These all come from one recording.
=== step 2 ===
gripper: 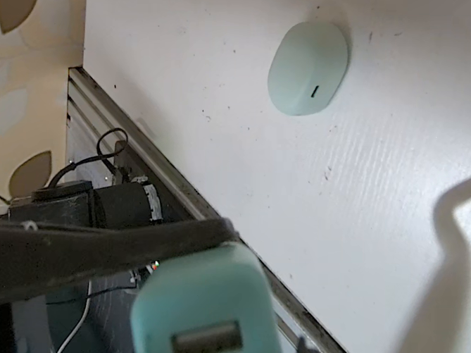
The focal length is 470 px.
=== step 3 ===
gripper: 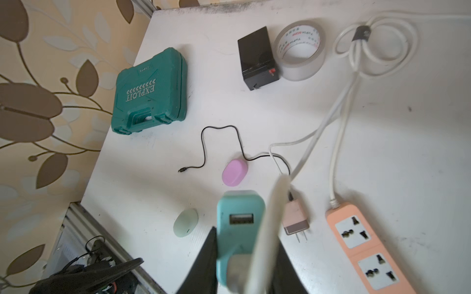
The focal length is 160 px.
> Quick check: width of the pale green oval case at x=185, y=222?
0.049 metres
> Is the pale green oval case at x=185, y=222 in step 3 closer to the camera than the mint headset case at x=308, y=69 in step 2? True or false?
false
